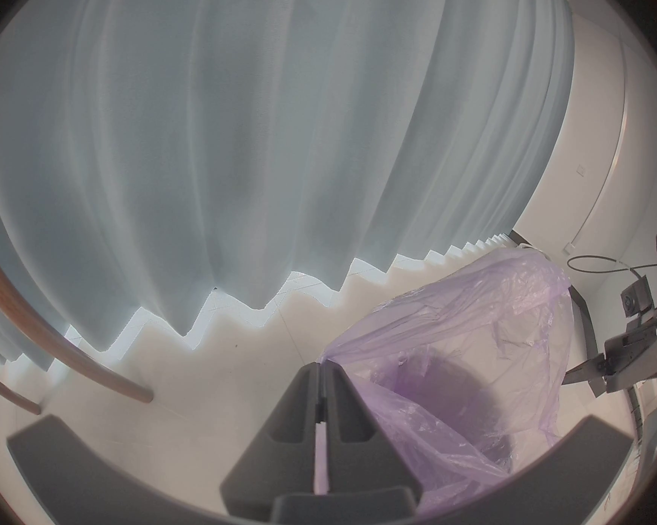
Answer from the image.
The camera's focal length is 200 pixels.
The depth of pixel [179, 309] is 29.6 cm.
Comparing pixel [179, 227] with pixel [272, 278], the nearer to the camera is pixel [179, 227].
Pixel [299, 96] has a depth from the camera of 20.2 cm.
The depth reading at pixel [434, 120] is 35.6 cm.
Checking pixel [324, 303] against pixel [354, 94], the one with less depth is pixel [354, 94].
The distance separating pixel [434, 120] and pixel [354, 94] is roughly 22.2 cm.
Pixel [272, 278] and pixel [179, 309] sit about 19.3 cm from each other.
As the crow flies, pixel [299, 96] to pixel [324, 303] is 45.4 cm.
